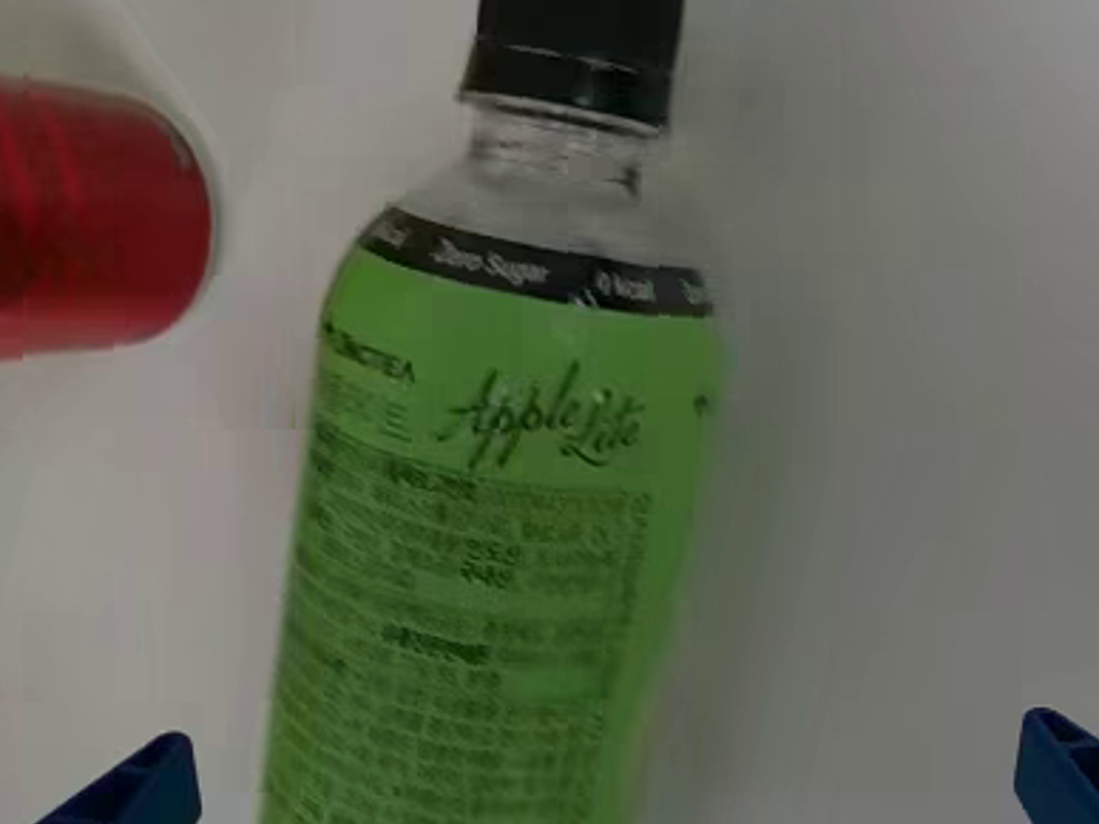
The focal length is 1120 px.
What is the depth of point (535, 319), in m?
0.15
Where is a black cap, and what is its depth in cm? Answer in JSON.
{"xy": [583, 29], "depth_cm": 15.6}
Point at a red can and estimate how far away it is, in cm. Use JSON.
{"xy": [61, 214], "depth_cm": 19.3}
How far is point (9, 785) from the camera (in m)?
0.28
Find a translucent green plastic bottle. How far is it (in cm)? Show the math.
Location: (487, 714)
Edges: (291, 575), (668, 624)
Span in the image = √((668 − 291)² + (624 − 575)²) = 380 px
Real span ≈ 5.8 cm
Depth = focal length × real span / span in the image = 1120 × 5.8 / 380 = 17.1 cm
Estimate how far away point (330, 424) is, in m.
0.16
